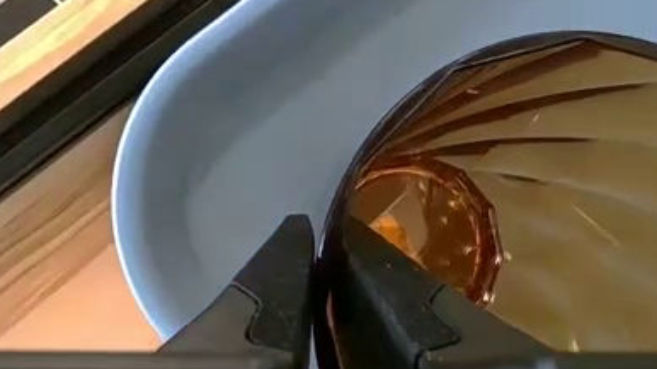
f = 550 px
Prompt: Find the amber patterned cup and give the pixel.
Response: column 543, row 210

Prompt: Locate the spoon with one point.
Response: I don't see any spoon in this image.

